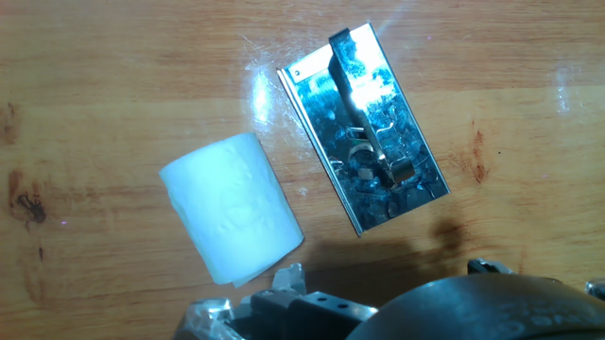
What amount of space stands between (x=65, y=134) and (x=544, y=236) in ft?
1.597

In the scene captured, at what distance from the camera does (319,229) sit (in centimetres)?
42.9

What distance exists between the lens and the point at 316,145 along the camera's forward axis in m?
0.421

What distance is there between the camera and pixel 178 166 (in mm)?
342

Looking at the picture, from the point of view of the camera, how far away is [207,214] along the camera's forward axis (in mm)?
341

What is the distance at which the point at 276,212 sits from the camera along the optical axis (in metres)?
0.357

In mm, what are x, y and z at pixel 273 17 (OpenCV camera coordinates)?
(-35, -153, 423)

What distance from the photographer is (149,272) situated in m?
0.430

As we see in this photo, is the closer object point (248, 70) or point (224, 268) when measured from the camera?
point (224, 268)

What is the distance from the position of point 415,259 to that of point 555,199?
150 mm

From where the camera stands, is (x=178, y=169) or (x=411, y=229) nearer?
(x=178, y=169)

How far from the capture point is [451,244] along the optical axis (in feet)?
1.406

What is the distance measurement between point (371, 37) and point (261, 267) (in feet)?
0.784

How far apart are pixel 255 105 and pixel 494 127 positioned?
0.780 ft

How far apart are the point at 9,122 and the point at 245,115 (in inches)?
9.22

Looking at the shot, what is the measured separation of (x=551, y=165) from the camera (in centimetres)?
42.6

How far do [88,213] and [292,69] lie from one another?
24.9 centimetres

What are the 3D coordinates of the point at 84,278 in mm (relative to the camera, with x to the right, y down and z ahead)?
(-225, 106, 431)

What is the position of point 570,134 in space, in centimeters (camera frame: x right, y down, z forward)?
(25.9, -3.8, 42.5)

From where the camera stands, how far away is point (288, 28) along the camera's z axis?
0.423 m

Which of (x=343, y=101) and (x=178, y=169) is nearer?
(x=178, y=169)
